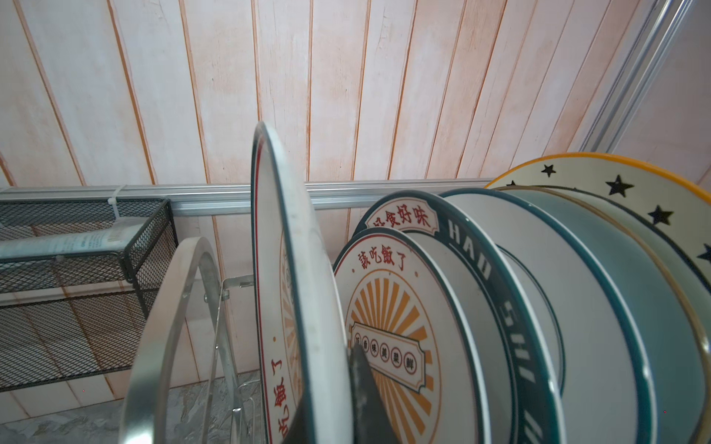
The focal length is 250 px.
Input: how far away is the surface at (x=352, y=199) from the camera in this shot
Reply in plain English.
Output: Measured from the camera, the surface at (x=352, y=199) is 39.7 cm away.
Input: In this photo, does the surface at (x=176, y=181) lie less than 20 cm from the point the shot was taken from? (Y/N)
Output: N
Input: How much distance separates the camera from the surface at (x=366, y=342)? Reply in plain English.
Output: The surface at (x=366, y=342) has a depth from the camera of 20.1 cm.
